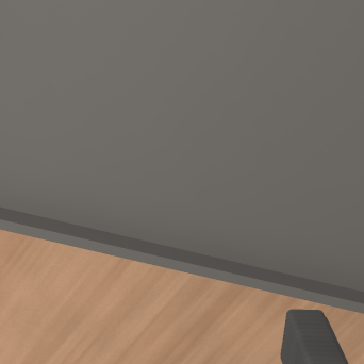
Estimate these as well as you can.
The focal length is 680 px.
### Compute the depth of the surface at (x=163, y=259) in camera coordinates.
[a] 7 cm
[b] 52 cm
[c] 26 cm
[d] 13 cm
[c] 26 cm

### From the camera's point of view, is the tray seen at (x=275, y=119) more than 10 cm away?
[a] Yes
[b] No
[a] Yes

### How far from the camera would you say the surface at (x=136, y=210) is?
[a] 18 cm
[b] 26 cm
[b] 26 cm

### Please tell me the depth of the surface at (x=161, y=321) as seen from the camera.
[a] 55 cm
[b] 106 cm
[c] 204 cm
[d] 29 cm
[d] 29 cm

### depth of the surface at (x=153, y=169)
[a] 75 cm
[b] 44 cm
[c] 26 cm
[c] 26 cm

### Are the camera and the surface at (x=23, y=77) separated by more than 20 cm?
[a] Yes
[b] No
[a] Yes

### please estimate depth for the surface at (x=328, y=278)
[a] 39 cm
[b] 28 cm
[b] 28 cm

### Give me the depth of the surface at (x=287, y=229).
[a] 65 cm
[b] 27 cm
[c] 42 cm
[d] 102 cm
[b] 27 cm

